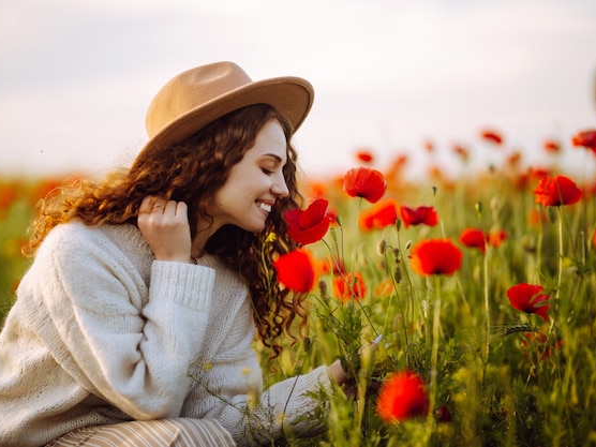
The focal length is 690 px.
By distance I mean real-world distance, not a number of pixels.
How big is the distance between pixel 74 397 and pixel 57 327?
0.20 metres

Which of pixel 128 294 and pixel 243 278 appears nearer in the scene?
pixel 128 294

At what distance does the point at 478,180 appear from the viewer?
510 cm

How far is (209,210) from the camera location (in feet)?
6.44

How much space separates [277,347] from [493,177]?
2.10 m

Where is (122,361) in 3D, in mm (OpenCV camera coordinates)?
(-426, 336, 1661)

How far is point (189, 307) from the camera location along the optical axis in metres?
1.80

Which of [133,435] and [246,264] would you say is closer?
[133,435]

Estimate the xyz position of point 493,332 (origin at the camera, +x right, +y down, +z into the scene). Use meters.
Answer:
(0.59, 0.33, 2.09)

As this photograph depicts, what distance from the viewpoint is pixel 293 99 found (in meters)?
2.08

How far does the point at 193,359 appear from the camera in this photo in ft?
5.93

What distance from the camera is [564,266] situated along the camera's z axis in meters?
2.27

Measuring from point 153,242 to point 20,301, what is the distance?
38cm

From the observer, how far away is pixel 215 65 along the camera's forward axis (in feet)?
6.62

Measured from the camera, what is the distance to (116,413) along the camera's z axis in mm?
1860

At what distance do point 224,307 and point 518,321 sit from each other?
1042mm

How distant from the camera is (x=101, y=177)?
6.79 ft

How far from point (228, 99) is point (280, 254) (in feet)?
1.93

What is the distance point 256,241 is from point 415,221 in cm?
50

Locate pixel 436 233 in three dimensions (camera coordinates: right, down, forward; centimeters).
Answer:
(77, 5, 381)
